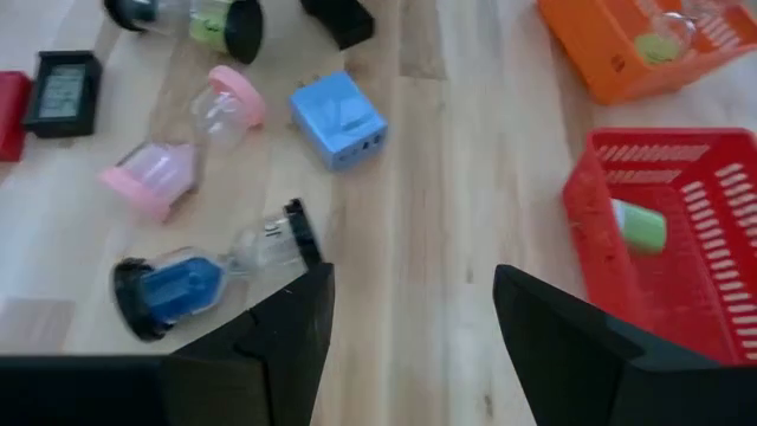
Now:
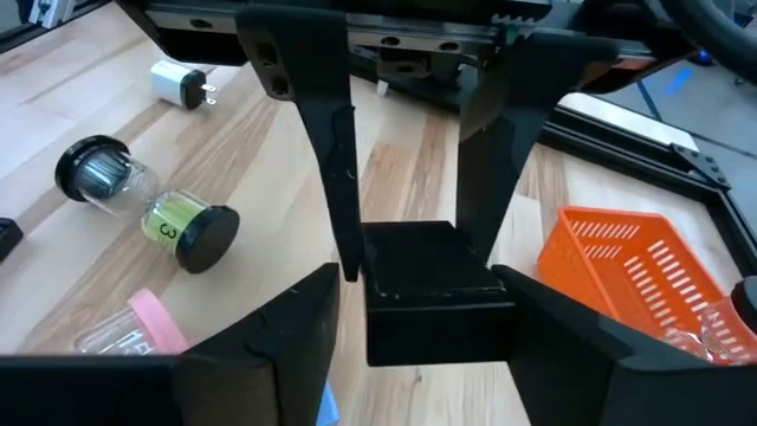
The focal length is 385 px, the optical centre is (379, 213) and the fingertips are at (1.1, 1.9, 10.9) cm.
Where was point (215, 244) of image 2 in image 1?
[250, 36]
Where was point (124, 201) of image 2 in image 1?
[167, 17]
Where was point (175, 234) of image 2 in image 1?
[218, 27]
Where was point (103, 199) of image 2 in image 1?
[149, 21]
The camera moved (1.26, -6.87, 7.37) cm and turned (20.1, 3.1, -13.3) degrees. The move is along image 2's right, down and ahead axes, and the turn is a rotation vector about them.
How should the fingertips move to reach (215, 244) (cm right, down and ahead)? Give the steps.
In image 1: (250, 36)
Lens distortion: small
Corrected for the turn = (250, 36) rotated by (-20.1, -3.1, 13.3) degrees = (267, 155)
Shift in y = 155 - 244 = -89 px
Pixels from centre = 155 - 213 = -58 px
Depth = (focal length · move down - pixels from centre · move ahead) / shift = (385 · (-6.87) - (-58) · 7.37) / (-89) = (-2644.95 - (-427.46)) / (-89) = -2217.49 / (-89) = 24.9 cm
Right of the camera = (x - centre x) · depth / focal length = (215 - 379) · 24.9 / 385 = -10.6 cm
Down from the camera = (y - centre y) · depth / focal length = (244 - 213) · 24.9 / 385 = 2.0 cm
From the fingertips = (right, down, depth) - fingertips = (-10.6, 2.0, 24.9) - (1.1, 1.9, 10.9) = (-11.7, 0.1, 14.0) cm
If I closed now, would that point be between the fingertips? no
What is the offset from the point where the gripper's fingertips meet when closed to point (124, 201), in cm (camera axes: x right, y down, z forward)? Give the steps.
In image 1: (167, 17)
Lens distortion: small
Corrected for the turn = (167, 17) rotated by (-20.1, -3.1, 13.3) degrees = (199, 123)
Shift in y = 123 - 201 = -78 px
Pixels from centre = 123 - 213 = -90 px
Depth = (focal length · move down - pixels from centre · move ahead) / shift = (385 · (-6.87) - (-90) · 7.37) / (-78) = (-2644.95 - (-663.3)) / (-78) = -1981.65 / (-78) = 25.4 cm
Right of the camera ≈ -17.0 cm
Down from the camera ≈ -0.8 cm
From the fingertips = (right, down, depth) - fingertips = (-17.0, -0.8, 25.4) - (1.1, 1.9, 10.9) = (-18.1, -2.7, 14.5) cm
If I closed now, would that point be between the fingertips? no
